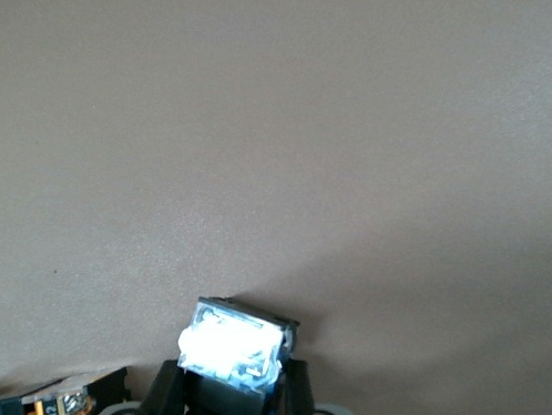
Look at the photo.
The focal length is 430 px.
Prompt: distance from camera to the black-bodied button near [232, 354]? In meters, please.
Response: About 0.141 m.

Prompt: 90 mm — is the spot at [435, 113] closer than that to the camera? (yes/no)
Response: No.

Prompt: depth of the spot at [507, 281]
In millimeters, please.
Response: About 163 mm.

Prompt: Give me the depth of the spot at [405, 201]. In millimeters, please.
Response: About 172 mm.

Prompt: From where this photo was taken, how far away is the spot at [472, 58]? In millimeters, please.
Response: About 177 mm.

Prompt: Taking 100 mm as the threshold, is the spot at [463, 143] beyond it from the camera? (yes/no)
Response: Yes.

